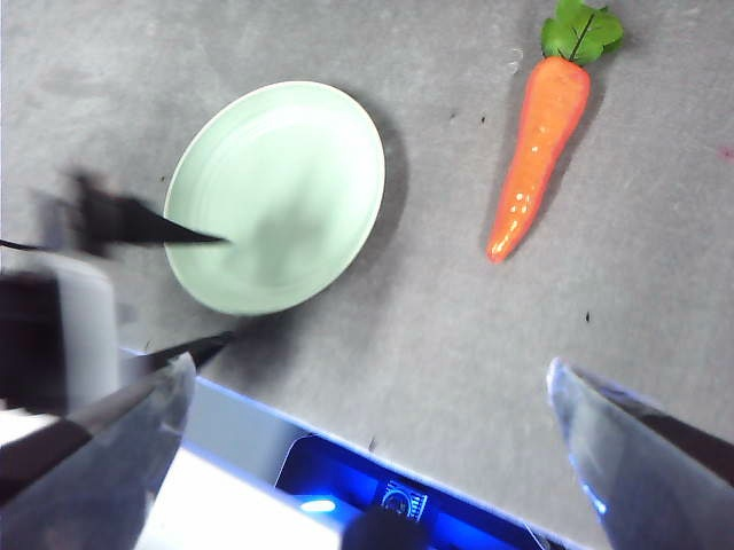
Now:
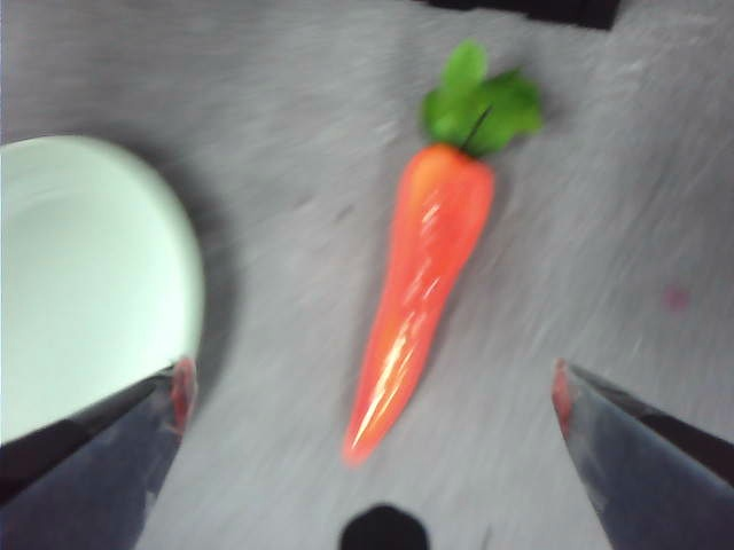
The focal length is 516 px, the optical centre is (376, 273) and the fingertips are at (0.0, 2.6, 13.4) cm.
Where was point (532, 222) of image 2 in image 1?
[620, 114]
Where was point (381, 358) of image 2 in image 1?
[511, 200]
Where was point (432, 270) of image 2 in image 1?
[548, 138]
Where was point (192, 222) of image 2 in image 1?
[377, 134]
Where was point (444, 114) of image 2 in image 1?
[555, 37]
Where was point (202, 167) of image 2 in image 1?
[384, 100]
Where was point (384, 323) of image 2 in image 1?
[514, 177]
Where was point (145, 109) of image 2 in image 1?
[344, 70]
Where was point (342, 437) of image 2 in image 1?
[483, 255]
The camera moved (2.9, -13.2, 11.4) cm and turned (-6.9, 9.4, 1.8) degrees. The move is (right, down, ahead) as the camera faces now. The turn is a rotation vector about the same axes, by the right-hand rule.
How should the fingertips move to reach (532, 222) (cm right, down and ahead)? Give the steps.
In image 1: (620, 114)
Lens distortion: small
With the camera's turn undone = (620, 114) rotated by (6.9, -9.4, -1.8) degrees = (526, 49)
Shift in y = 49 − 222 = -173 px
Pixels from centre = 49 − 273 = -224 px
Depth = (focal length × move down − pixels from centre × move ahead) ÷ shift = (516 × (-13.2) − (-224) × 11.4) ÷ (-173) = (-6811.2 − (-2553.6)) ÷ (-173) = -4257.6 ÷ (-173) = 24.6 cm
Right of the camera = (x − centre x) × depth ÷ focal length = (532 − 376) × 24.6 ÷ 516 = 7.4 cm
Down from the camera = (y − centre y) × depth ÷ focal length = (222 − 273) × 24.6 ÷ 516 = -2.4 cm
From the fingertips = (right, down, depth) − fingertips = (7.4, -2.4, 24.6) − (0.0, 2.6, 13.4) = (7.4, -5.0, 11.2) cm
Between the fingers? no
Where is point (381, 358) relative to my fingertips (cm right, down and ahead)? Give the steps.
In image 1: (511, 200)
Lens distortion: small
With the camera's turn undone = (511, 200) rotated by (6.9, -9.4, -1.8) degrees = (422, 135)
Shift in y = 135 − 358 = -223 px
Pixels from centre = 135 − 273 = -138 px
Depth = (focal length × move down − pixels from centre × move ahead) ÷ shift = (516 × (-13.2) − (-138) × 11.4) ÷ (-223) = (-6811.2 − (-1573.2)) ÷ (-223) = -5238 ÷ (-223) = 23.5 cm
Right of the camera = (x − centre x) × depth ÷ focal length = (381 − 376) × 23.5 ÷ 516 = 0.2 cm
Down from the camera = (y − centre y) × depth ÷ focal length = (358 − 273) × 23.5 ÷ 516 = 3.9 cm
From the fingertips = (right, down, depth) − fingertips = (0.2, 3.9, 23.5) − (0.0, 2.6, 13.4) = (0.2, 1.3, 10.1) cm
Between the fingers? no
